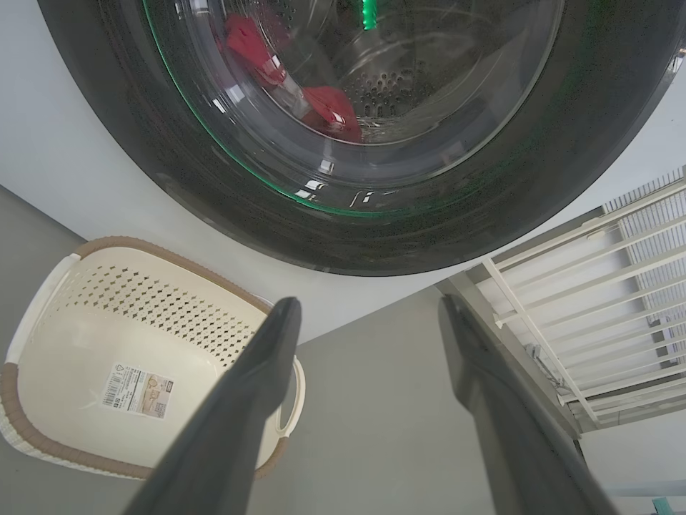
**Question:** Nearer to camera: the surface at (582, 393), or the surface at (61, 379)?
**Answer:** the surface at (61, 379)

**Question:** Next: the surface at (410, 451) or the surface at (163, 187), which is closer to the camera?
**Answer:** the surface at (163, 187)

**Question:** i need the depth for the surface at (589, 392)
Roughly is fine. Say it as you would aloud.
**Answer:** two hundred thirty-nine centimetres

**Question:** Tell me which of the surface at (387, 328) and the surface at (274, 169) sits nearer to the lens.
**Answer:** the surface at (274, 169)

**Question:** Say how far the surface at (582, 393) is from the surface at (61, 379). Roughly is fine. Say it as you would aloud.
**Answer:** three hundred one centimetres

**Question:** Estimate the real-world distance between the surface at (387, 328) and the surface at (274, 169). Roughly is fine. Say it as you would aloud.
**Answer:** eighty-two centimetres

